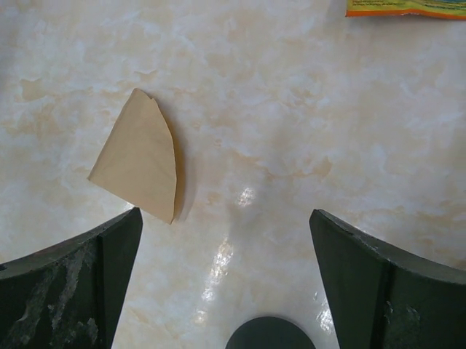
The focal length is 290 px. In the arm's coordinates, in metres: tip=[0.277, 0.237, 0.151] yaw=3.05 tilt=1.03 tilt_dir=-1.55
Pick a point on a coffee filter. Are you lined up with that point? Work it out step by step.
Coffee filter: pixel (142, 156)
Going straight down, the gripper lands at: (252, 216)
Gap right in the image ~ -0.111 m
Gap up in the image ~ 0.060 m
Image right, in the arm's axes = (cos(yaw), sin(yaw)) = (cos(3.05), sin(3.05)) = (-0.996, 0.091)
Image up, in the arm's axes = (-sin(yaw), cos(yaw)) = (-0.091, -0.996)
Move = gap right * image right + gap up * image up = -0.111 * (-0.996, 0.091) + 0.060 * (-0.091, -0.996) = (0.105, -0.070) m
Target = tip + move = (0.277, 0.237) + (0.105, -0.070) = (0.382, 0.167) m
Length of the move = sqrt(0.105**2 + (-0.070)**2) = 0.126 m
Lined up (within 0.02 m)? 0.126 >= 0.02, so no
